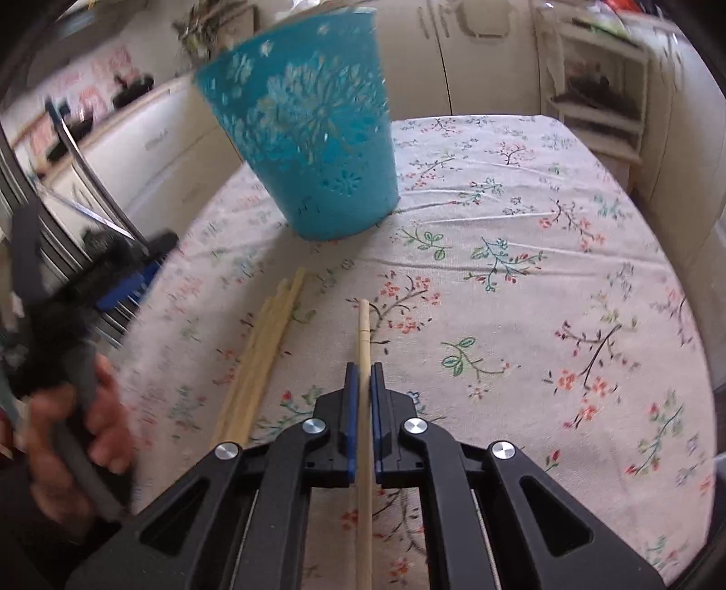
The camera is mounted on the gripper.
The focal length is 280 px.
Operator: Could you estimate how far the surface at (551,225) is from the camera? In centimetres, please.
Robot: The camera is 16.4cm from the surface at (551,225).
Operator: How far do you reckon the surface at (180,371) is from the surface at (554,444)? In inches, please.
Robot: Roughly 9.4in in a straight line.
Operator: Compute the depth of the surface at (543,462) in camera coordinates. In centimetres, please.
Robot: I'd estimate 8.9cm.
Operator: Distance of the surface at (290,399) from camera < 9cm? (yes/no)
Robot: No.
